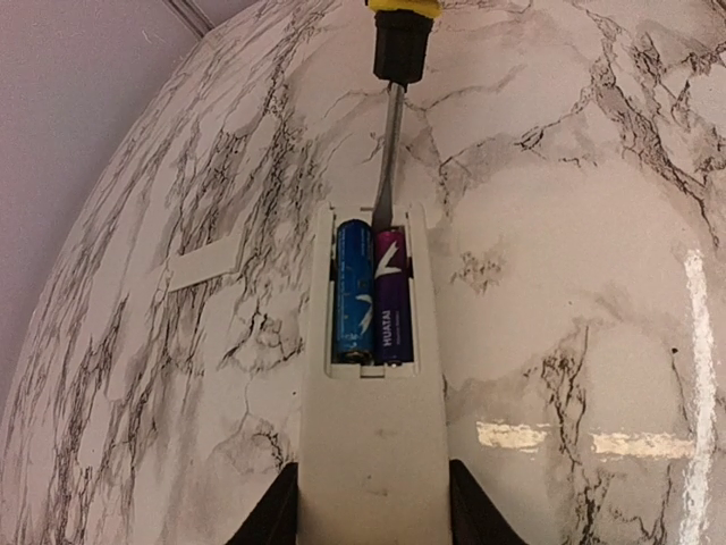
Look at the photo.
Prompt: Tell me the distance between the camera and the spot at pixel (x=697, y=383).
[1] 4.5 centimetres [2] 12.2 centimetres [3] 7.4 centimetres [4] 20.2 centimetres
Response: 3

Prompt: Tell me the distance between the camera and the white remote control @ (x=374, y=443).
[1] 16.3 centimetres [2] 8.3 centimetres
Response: 2

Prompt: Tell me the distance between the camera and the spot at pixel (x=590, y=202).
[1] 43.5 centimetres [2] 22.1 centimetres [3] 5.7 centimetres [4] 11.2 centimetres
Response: 4

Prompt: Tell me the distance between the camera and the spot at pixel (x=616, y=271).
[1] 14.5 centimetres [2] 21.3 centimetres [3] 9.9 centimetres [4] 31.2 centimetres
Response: 3

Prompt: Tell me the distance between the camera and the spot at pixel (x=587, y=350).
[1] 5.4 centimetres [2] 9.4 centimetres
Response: 2

